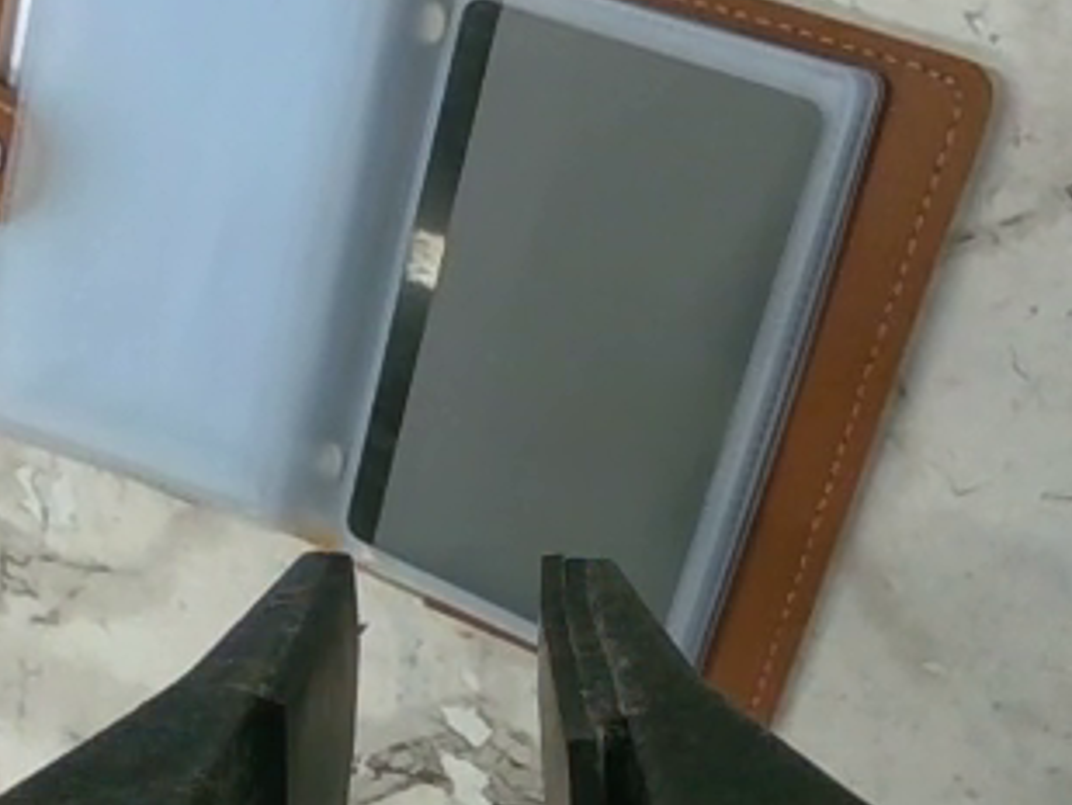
If the card holder seen at column 258, row 26 and the grey credit card seen at column 615, row 161 were each laid flat in a case, which would need the shorter case, the card holder seen at column 258, row 26 or the grey credit card seen at column 615, row 161?
The grey credit card
If a camera held a short fixed distance away must tile images to capture a whole object, which of the card holder seen at column 258, row 26 or the grey credit card seen at column 615, row 161 would need fewer tiles?
The grey credit card
